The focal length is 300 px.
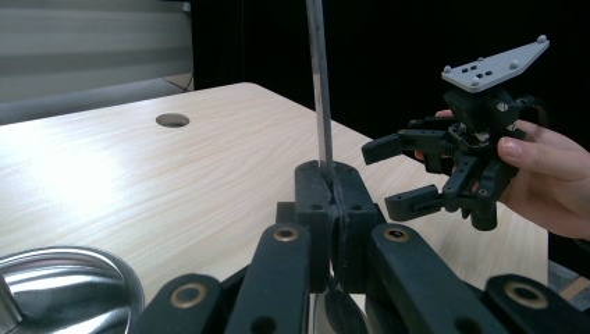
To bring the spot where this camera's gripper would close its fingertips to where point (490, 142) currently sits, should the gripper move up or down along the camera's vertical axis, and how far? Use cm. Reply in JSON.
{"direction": "up", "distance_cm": 2.6}

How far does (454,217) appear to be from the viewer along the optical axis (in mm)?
392

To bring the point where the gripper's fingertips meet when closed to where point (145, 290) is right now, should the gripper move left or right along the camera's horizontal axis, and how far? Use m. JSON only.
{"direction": "left", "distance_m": 0.127}

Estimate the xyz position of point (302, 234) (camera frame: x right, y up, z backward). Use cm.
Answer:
(0.2, -1.6, -7.0)

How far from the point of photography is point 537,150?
21.8 cm

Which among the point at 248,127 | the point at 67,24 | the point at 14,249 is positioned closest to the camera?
the point at 14,249

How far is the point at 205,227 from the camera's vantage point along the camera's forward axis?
29.8 cm

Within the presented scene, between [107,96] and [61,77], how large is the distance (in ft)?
0.841

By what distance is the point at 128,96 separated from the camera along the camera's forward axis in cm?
157.6

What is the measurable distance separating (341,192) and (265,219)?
0.806 ft

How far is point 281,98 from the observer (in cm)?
62.5

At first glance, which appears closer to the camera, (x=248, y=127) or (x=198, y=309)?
(x=198, y=309)

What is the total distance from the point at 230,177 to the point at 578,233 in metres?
0.341

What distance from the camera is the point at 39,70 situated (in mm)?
1158

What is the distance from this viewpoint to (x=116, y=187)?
0.321m

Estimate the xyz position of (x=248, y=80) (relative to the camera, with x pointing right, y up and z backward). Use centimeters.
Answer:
(-21.9, 41.9, -145.9)

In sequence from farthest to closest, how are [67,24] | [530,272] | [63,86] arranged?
[63,86]
[67,24]
[530,272]

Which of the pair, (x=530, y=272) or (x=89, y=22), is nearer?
(x=530, y=272)

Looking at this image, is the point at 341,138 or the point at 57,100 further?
the point at 57,100

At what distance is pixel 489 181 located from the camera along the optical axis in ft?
0.715

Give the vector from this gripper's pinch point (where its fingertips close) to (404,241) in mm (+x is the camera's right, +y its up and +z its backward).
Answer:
(14, -10, 44)

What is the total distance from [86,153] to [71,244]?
5.67 inches

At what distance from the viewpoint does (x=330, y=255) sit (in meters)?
0.082

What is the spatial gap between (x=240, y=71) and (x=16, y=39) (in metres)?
0.815

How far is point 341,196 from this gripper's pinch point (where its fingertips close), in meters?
0.028

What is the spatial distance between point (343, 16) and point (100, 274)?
1003 mm

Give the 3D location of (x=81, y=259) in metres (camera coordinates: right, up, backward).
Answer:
(-0.169, -0.074, -0.238)
